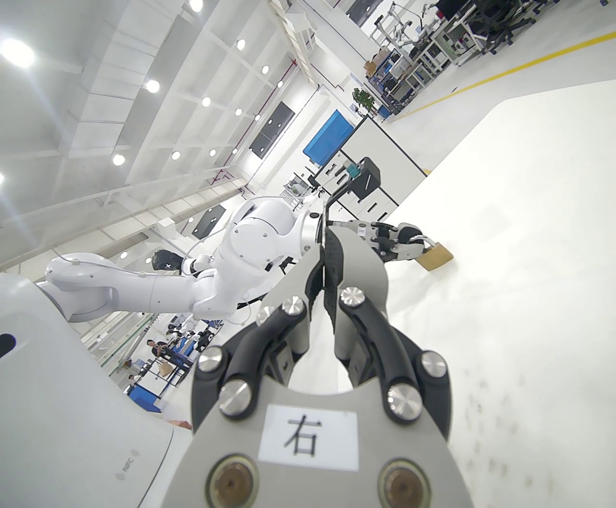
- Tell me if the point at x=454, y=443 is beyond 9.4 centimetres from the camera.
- yep
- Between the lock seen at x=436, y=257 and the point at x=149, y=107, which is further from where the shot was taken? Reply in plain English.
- Between the point at x=149, y=107 and the lock seen at x=436, y=257, the object deeper in the scene is the point at x=149, y=107.
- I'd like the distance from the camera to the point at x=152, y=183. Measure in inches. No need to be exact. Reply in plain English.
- The point at x=152, y=183 appears at a camera distance of 182 inches.
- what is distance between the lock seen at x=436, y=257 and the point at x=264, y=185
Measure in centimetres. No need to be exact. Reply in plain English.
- The real-world distance between the lock seen at x=436, y=257 and the point at x=264, y=185 is approximately 615 centimetres.
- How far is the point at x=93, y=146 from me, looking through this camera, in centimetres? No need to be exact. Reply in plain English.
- The estimated depth of the point at x=93, y=146 from the camera is 322 centimetres.
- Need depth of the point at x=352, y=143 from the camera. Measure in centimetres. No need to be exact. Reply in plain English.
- The estimated depth of the point at x=352, y=143 from the camera is 209 centimetres.
